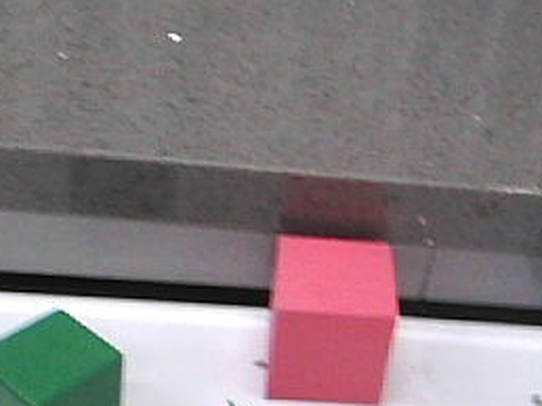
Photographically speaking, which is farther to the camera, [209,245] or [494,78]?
[494,78]

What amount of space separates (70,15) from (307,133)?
0.198 m

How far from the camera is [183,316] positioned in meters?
0.572

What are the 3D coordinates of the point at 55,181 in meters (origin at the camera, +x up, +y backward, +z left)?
(0.011, -0.541, 0.110)

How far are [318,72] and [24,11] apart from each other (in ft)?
0.641

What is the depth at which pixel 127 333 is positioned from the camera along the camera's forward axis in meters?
0.558

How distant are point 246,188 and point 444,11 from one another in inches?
10.75

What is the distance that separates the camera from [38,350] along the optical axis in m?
0.473

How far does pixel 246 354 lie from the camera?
1.810 feet

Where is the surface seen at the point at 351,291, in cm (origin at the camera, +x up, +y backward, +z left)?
(-4.3, -50.8, -4.0)

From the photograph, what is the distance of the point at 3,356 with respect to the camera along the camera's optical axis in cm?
46.9

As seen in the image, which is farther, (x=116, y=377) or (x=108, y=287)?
(x=108, y=287)

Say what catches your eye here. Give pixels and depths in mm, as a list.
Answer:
- pink cube (337, 322): 496 mm

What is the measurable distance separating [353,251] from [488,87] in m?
0.168

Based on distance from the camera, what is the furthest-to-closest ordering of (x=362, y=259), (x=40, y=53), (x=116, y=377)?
(x=40, y=53) > (x=362, y=259) > (x=116, y=377)

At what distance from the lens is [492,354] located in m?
0.566

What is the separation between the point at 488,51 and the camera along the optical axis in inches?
26.77

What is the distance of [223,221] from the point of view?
0.552 m
